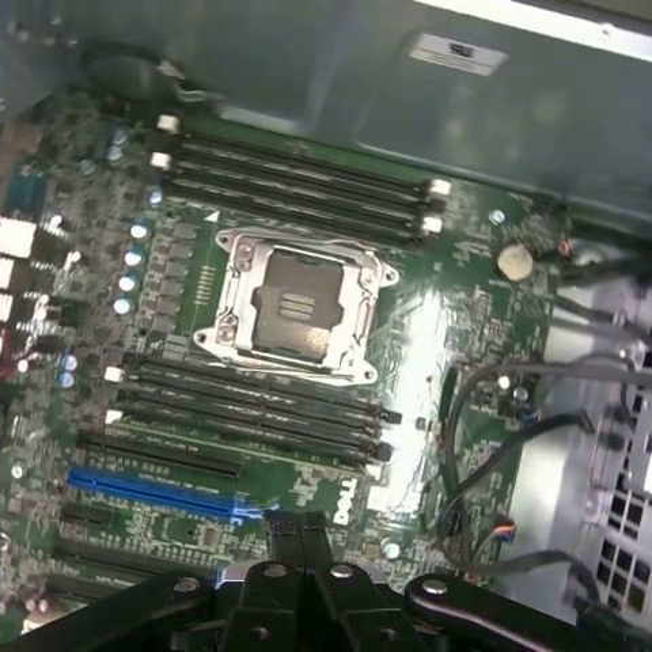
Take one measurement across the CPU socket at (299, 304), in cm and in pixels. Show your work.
True size: about 8.5 cm
Opposite edges: (221, 291), (372, 318)
Size in pixels = sqrt((372 - 221)^2 + (318 - 291)^2) = 153 px
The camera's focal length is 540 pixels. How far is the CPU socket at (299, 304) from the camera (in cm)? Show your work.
Depth = focal length * true size / size in pixels = 540 * 8.5 / 153 = 30.0 cm
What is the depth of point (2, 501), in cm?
29.3
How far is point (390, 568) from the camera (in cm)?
29.8
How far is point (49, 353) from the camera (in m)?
0.292
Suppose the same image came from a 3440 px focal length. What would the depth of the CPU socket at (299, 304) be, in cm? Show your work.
Depth = focal length * true size / size in pixels = 3440 * 8.5 / 153 = 191.1 cm
